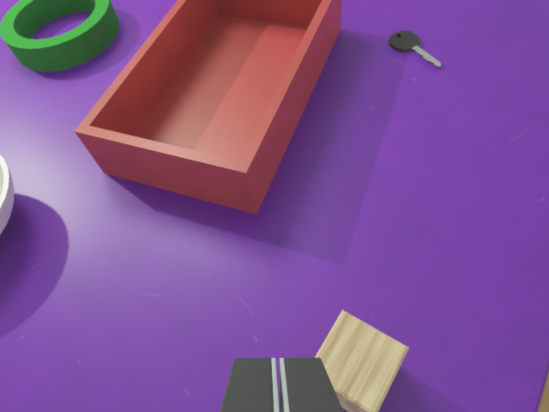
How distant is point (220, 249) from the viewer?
0.26m

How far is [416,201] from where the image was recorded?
10.52 inches

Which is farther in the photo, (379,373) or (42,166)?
(42,166)

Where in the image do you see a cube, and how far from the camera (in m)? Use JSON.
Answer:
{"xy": [360, 363], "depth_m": 0.187}

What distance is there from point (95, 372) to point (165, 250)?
3.06 inches

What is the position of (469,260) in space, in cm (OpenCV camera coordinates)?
(10.9, 3.1, 24.3)

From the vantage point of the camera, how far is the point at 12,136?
33.7 cm

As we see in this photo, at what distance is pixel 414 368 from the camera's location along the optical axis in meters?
0.21

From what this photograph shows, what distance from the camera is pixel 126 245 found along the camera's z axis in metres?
0.27

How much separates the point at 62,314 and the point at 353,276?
0.563 feet

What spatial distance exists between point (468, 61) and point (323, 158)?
0.14 m

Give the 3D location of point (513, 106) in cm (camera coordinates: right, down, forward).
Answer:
(16.6, -6.9, 30.1)

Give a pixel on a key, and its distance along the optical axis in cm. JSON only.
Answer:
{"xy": [409, 45], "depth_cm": 34.2}

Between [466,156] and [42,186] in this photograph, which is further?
[42,186]

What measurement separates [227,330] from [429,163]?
166mm

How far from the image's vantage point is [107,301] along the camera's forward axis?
0.25 meters

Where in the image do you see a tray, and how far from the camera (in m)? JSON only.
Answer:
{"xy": [214, 97], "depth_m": 0.333}

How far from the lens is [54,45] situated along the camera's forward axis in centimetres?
35.7

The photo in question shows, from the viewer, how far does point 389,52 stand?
344mm

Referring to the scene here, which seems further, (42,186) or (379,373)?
(42,186)
